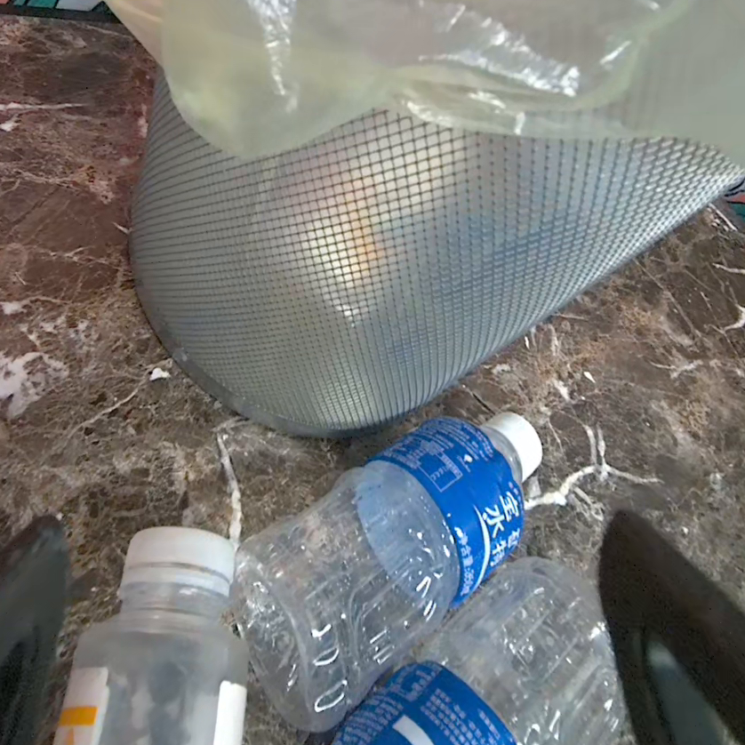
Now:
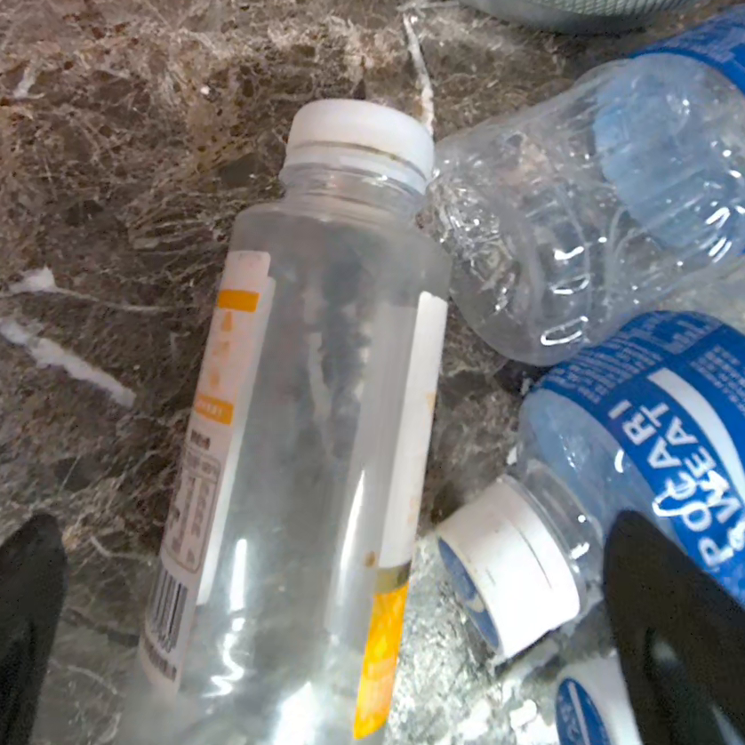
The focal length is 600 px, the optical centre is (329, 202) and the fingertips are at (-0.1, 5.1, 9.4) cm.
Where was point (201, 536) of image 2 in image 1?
out of view
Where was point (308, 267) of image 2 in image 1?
[138, 673]
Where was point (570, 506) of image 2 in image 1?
out of view
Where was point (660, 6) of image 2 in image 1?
[393, 417]
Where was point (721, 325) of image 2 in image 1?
[441, 670]
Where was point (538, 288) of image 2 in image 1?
[306, 662]
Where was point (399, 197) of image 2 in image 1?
[208, 601]
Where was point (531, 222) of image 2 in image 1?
[305, 605]
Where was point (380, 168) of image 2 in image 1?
[192, 580]
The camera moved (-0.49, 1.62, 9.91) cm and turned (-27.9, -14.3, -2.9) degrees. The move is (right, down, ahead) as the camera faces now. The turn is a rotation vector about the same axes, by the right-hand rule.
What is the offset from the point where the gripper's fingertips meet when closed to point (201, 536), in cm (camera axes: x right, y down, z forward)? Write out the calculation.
Match in image 1: out of view, so can't triangulate
Depth by eye ≈ 12.3 cm
Right of the camera ≈ -2.6 cm
Down from the camera ≈ 6.4 cm
Offset = (right, down, depth) - fingertips = (-2.6, 6.4, 12.3) - (-0.1, 5.1, 9.4) = (-2.5, 1.3, 2.9) cm
Between the fingers? no
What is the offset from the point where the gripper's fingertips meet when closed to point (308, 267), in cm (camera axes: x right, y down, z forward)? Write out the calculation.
Match in image 1: (138, 673)
Lens distortion: small, but non-square pixels can throw off triangulation
Depth by eye ≈ 13.3 cm
Right of the camera = (x - centre x) × depth / focal length = (308 - 329) × 13.3 / 600 = -0.5 cm
Down from the camera = (y - centre y) × depth / focal length = (267 - 202) × 13.3 / 600 = 1.4 cm
Offset = (right, down, depth) - fingertips = (-0.5, 1.4, 13.3) - (-0.1, 5.1, 9.4) = (-0.4, -3.7, 3.9) cm
Between the fingers? no
